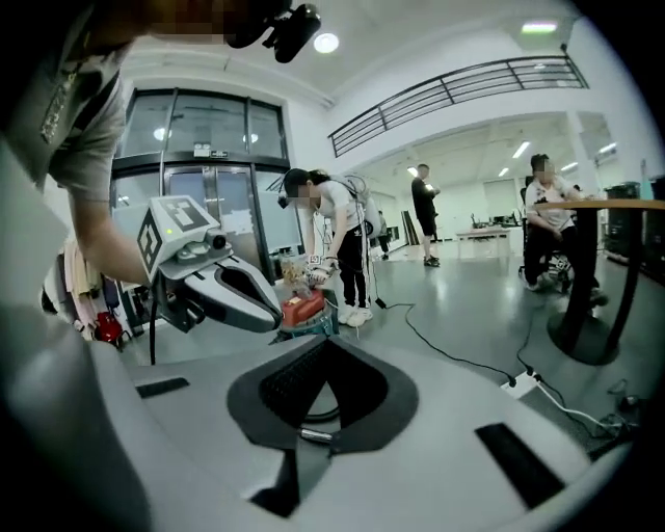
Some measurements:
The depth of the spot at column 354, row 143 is 343 centimeters.
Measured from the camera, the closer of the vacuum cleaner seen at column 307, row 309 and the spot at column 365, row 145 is the vacuum cleaner seen at column 307, row 309.
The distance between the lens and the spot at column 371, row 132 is 304 centimeters.
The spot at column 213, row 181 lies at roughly 228 centimeters from the camera.
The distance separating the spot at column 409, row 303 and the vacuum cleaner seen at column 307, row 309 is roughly 116 centimeters.
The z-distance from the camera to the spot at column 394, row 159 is 301 centimeters.
